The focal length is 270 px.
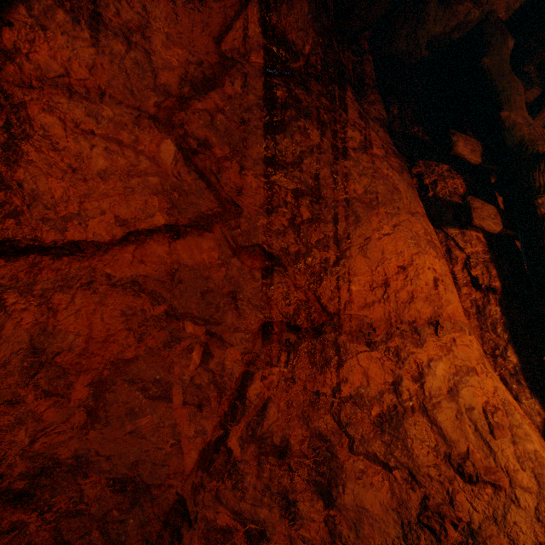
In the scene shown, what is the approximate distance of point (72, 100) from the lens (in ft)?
5.10

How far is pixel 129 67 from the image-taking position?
1.72 metres

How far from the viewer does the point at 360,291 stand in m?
1.89

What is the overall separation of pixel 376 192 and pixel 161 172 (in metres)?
1.60

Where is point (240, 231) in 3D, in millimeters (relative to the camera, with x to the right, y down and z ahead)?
(-204, -264, 1740)

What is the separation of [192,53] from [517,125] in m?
2.69

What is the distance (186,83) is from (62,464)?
227 centimetres

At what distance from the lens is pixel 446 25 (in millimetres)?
2879

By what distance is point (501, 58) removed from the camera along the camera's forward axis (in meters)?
2.61

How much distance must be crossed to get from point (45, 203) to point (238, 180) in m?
1.06

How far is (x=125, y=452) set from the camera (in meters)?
1.39

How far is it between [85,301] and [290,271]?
117 cm

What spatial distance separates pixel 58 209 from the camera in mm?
1438

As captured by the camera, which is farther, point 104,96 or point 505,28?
point 505,28

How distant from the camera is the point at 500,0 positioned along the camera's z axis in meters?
2.63

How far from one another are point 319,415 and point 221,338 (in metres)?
0.75

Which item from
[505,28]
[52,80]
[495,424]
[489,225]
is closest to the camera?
[52,80]

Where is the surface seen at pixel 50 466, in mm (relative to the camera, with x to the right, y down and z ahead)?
(-1053, 920, 1294)

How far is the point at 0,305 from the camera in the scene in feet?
4.10

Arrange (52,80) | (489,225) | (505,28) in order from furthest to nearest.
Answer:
(505,28), (489,225), (52,80)

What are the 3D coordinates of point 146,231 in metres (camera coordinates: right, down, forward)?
(-0.73, -0.24, 1.57)

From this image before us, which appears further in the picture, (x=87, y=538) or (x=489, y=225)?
(x=489, y=225)

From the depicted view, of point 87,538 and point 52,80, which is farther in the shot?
point 52,80
